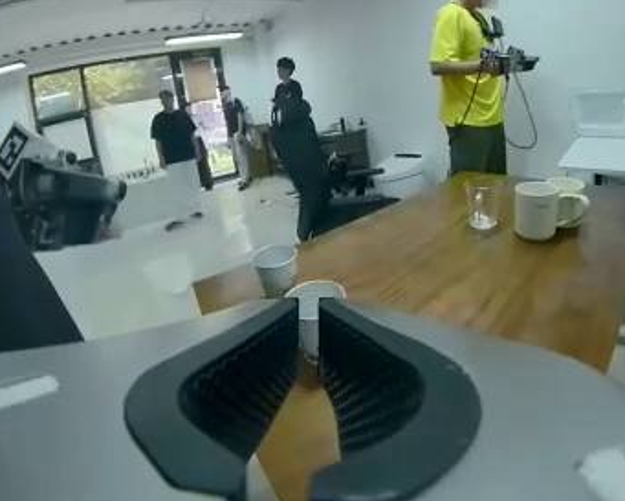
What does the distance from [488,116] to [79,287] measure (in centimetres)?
310.1

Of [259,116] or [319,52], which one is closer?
[319,52]

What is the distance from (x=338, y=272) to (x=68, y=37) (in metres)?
4.96

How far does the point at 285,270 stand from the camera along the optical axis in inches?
16.97

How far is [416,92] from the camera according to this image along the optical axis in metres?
2.19

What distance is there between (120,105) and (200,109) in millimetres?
1371

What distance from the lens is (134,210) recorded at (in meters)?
3.20

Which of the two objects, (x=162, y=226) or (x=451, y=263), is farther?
(x=162, y=226)

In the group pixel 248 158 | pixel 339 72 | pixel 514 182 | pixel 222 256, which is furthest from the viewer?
pixel 248 158

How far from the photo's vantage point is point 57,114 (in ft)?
9.95

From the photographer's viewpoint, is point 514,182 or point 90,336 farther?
point 90,336

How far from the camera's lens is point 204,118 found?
423.0cm

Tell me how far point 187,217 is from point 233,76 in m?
2.85

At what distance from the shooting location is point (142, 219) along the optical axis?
10.740 feet

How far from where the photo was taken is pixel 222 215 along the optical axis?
10.676ft

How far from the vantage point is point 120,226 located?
3.09 m

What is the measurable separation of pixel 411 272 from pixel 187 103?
16.045 ft

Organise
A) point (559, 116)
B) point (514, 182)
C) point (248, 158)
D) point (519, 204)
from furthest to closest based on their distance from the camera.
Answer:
point (248, 158)
point (559, 116)
point (514, 182)
point (519, 204)

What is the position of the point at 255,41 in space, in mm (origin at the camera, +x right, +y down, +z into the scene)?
(-1061, -3682, 3940)

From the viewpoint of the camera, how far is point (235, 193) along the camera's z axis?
4.10 metres

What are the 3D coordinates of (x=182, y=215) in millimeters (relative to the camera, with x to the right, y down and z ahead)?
(-1580, -362, 3186)

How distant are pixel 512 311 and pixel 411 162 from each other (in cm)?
219.0

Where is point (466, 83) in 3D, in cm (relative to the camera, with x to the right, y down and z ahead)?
(67.0, -66.4, 93.0)
